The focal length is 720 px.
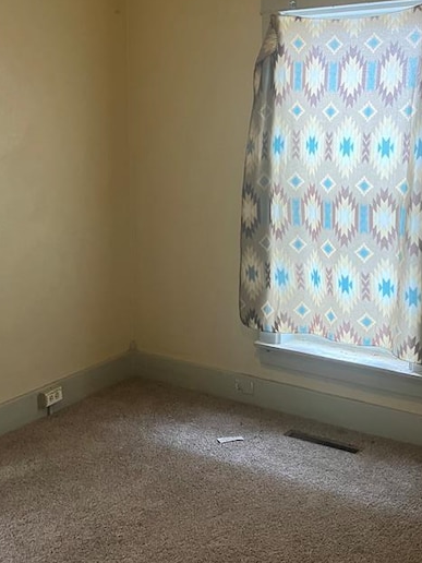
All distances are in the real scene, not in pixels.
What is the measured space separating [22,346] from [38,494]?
828mm

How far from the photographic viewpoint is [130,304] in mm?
4143

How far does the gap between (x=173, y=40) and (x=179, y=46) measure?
46mm

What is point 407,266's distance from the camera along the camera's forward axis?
311cm

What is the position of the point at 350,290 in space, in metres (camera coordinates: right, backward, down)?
(0.64, -3.32, 0.04)

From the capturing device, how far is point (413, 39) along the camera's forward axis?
2.97m

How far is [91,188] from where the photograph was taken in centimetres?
379

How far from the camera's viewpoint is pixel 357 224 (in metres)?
3.24

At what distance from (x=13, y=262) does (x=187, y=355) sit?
110 cm

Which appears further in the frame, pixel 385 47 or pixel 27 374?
pixel 27 374

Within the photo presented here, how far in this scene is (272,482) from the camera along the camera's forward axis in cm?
299

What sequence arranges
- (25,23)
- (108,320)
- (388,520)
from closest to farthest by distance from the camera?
(388,520) → (25,23) → (108,320)

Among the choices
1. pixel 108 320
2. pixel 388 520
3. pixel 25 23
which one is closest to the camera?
pixel 388 520

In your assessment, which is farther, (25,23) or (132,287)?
(132,287)

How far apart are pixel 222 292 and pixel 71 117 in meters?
1.18

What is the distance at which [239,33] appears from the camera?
3.46 meters

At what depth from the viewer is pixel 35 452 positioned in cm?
326

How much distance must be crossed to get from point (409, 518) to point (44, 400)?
1796mm

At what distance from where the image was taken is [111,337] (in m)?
4.05

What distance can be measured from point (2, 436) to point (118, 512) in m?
0.89

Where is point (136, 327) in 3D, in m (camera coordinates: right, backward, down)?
(-0.42, -4.18, 0.26)

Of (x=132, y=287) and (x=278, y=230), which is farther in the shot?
(x=132, y=287)

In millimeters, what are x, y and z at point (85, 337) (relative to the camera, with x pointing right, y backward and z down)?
(-666, -3878, 295)
